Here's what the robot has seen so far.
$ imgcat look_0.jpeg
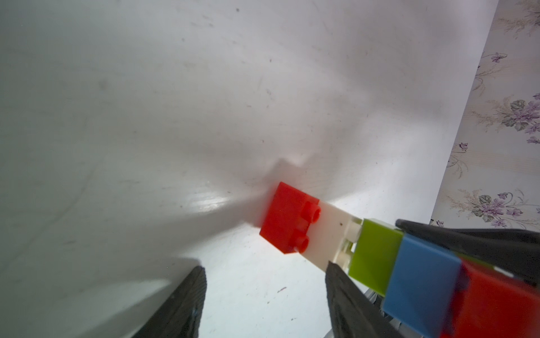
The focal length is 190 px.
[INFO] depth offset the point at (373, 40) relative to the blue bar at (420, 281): 55 millimeters
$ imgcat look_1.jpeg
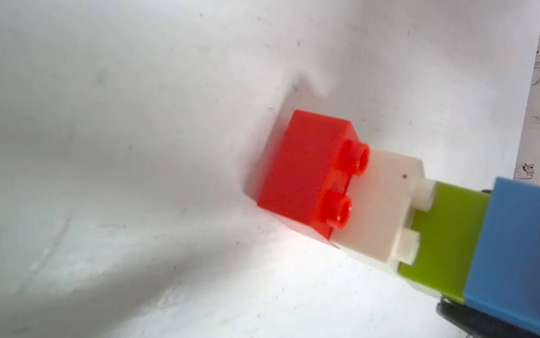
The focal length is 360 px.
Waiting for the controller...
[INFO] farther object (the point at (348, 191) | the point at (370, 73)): The point at (370, 73)
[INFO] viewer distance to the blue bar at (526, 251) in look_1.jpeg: 89 millimeters
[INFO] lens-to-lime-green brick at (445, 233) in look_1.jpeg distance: 103 millimeters
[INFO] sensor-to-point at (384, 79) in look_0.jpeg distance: 156 millimeters
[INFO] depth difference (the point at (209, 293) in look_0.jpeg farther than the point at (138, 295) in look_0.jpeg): 22 millimeters
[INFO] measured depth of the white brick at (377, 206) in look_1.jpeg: 105 millimeters
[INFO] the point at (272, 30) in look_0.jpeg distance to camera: 83 millimeters
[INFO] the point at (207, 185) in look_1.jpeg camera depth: 93 millimeters
